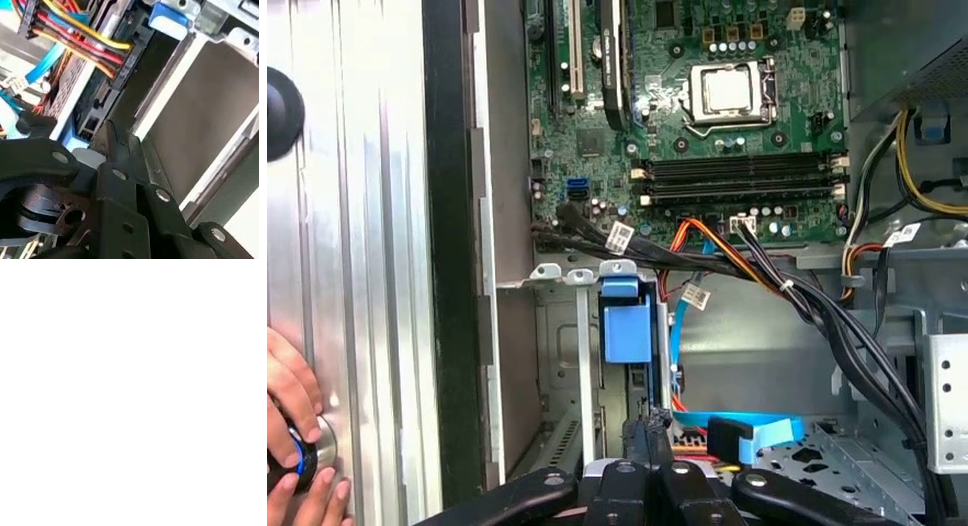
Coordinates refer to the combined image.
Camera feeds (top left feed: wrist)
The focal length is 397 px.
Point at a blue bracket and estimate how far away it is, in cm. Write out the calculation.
Pixel: (167, 13)
Endpoints: (151, 12), (187, 30)
Span in pixels = √((187 - 151)² + (30 - 12)²) = 40 px
Real span ≈ 1.8 cm
Distance = focal length · real span / span in pixels = 397 · 1.8 / 40 = 17.9 cm
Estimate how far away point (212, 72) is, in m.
0.28
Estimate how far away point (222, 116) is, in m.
0.25
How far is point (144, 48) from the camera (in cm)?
18.0
